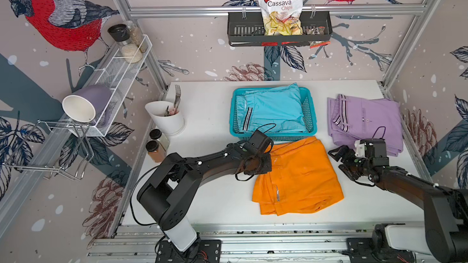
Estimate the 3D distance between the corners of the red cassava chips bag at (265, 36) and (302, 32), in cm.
14.2
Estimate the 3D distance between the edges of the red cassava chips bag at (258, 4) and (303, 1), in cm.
16.1
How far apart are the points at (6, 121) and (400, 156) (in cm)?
124.4
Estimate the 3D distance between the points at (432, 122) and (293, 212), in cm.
67.4
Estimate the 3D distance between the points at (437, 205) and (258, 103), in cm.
72.3
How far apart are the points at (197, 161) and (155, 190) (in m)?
0.101
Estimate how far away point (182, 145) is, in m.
1.013
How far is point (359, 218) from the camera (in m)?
0.798
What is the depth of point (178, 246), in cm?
60.9
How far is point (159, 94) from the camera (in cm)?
126.9
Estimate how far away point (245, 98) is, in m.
1.053
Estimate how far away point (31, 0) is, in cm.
59.1
